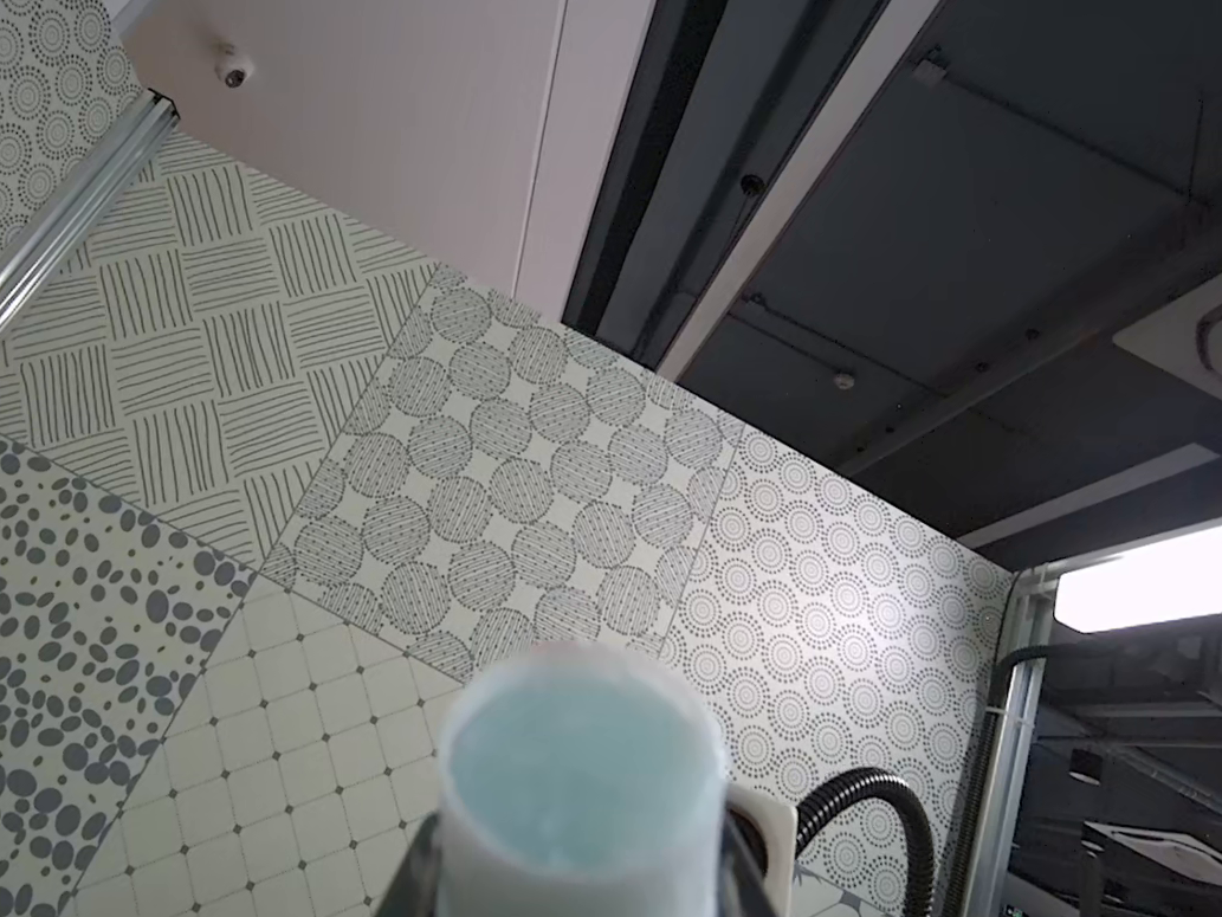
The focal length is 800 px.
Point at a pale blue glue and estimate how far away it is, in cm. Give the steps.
Pixel: (576, 761)
Opposite edges: (508, 692), (657, 851)
Span in pixels = √((657 - 508)² + (851 - 692)²) = 218 px
Physical span ≈ 1.7 cm
Distance = focal length · physical span / span in pixels = 800 · 1.7 / 218 = 6.2 cm
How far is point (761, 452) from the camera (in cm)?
84.5
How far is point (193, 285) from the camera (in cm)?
81.7
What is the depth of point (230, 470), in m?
0.75
